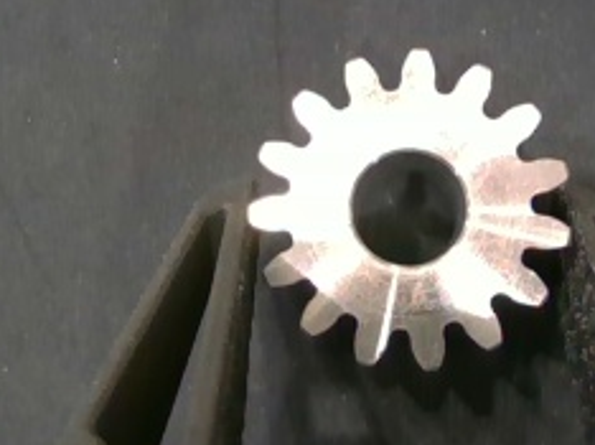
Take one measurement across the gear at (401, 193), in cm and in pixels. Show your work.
Real span ≈ 4.0 cm
Opposite edges: (346, 83), (476, 342)
Apparent span = √((476 - 346)² + (342 - 83)²) = 290 px
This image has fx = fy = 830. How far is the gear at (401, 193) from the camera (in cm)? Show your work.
Depth = focal length · real span / apparent span = 830 · 4.0 / 290 = 11.4 cm
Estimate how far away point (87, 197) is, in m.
0.138
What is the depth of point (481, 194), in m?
0.112
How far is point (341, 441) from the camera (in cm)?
13.3
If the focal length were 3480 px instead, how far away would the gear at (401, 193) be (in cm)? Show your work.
Depth = focal length · real span / apparent span = 3480 · 4.0 / 290 = 48.0 cm
